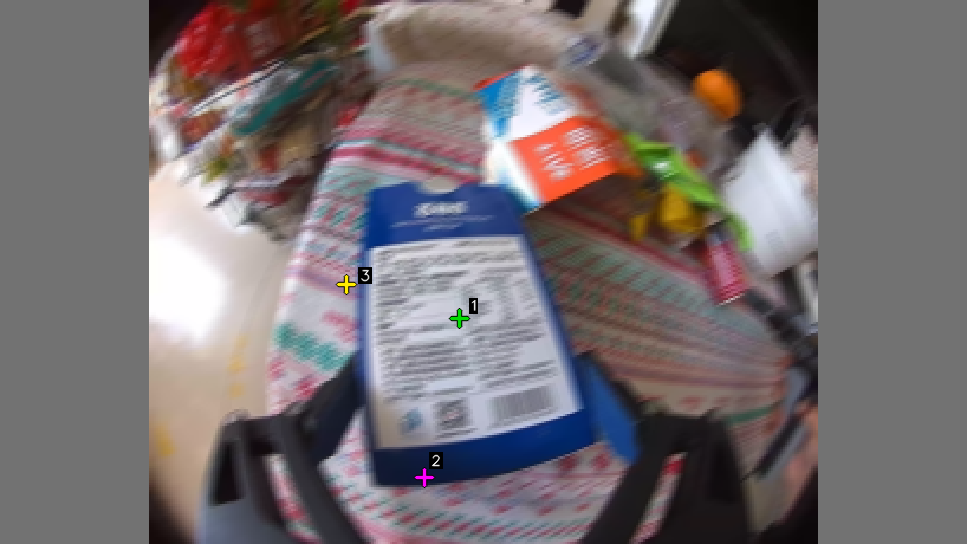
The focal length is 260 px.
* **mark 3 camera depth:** 15.0 cm
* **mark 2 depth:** 7.1 cm
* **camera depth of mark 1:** 10.7 cm
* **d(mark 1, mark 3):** 8.8 cm
